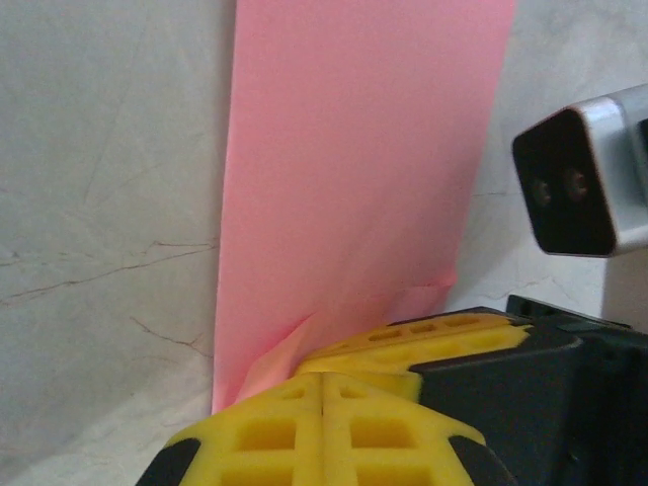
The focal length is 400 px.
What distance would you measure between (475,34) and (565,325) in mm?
89

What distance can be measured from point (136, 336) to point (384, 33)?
9.4cm

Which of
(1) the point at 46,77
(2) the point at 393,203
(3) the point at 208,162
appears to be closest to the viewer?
(1) the point at 46,77

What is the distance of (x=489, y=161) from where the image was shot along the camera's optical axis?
14.6 centimetres

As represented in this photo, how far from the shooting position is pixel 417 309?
5.81 inches

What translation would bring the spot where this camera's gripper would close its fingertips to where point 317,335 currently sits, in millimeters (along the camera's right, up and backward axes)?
(-1, 8, -27)

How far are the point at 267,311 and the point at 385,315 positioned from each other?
48mm

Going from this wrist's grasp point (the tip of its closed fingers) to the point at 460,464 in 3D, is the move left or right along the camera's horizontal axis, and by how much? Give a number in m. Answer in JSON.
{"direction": "right", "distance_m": 0.019}

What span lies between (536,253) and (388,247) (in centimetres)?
10.9

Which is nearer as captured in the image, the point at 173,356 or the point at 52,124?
the point at 52,124

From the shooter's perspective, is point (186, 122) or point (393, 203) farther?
point (393, 203)

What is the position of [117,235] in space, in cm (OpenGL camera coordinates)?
(-3.9, 0.2, -7.8)

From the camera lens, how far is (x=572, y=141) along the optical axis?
0.352 ft

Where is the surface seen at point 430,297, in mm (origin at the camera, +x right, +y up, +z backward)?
(43, -20, -150)

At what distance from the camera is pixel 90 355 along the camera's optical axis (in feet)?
0.268

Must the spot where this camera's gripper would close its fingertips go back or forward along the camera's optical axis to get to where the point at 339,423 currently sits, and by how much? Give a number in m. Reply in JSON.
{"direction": "back", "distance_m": 0.026}

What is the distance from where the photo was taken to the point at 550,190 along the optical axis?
0.124 m

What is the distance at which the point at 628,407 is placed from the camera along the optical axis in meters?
0.092

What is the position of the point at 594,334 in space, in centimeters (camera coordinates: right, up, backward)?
(6.7, -2.2, -9.5)

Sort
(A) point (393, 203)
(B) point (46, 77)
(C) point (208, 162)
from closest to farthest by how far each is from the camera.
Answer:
1. (B) point (46, 77)
2. (C) point (208, 162)
3. (A) point (393, 203)

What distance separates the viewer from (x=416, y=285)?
143 millimetres

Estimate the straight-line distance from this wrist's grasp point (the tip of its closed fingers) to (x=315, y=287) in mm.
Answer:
31

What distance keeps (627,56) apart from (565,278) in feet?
0.384

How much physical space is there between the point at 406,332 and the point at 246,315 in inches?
1.98

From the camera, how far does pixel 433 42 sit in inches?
4.39

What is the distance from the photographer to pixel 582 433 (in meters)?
0.095
